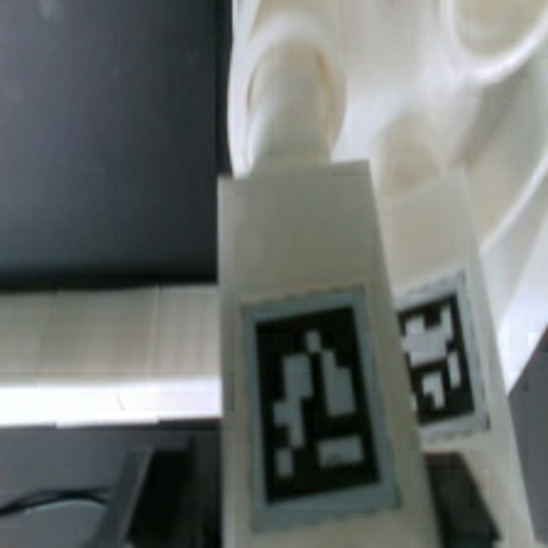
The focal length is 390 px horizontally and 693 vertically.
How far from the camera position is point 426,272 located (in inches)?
4.89

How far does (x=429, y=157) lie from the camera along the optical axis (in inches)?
5.87

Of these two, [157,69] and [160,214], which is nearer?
[157,69]

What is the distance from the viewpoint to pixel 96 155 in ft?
0.52

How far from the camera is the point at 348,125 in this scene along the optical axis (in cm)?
14.7

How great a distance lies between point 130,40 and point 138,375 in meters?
0.09

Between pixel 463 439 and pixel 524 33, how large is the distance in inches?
2.67

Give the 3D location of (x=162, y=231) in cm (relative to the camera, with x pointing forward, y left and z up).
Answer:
(18.0, 5.4, 1.0)

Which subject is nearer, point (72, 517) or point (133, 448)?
point (133, 448)

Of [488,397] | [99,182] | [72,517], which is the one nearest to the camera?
[488,397]

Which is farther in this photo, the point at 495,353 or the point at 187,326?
the point at 187,326

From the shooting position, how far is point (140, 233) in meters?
0.18

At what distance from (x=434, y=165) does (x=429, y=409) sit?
59 mm

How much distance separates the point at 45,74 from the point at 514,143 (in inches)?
6.71

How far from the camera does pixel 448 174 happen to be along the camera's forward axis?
0.424 feet

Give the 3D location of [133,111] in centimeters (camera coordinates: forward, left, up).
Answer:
(15.1, 5.6, 3.5)

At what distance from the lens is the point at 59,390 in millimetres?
178

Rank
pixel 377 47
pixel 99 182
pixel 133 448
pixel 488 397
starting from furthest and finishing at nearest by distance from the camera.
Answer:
pixel 133 448
pixel 99 182
pixel 377 47
pixel 488 397

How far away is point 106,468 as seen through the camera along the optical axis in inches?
11.35

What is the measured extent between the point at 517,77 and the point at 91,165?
0.539 ft

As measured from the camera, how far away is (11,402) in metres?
0.18

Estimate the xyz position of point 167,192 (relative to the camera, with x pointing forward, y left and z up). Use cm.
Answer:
(16.9, 4.8, 1.9)
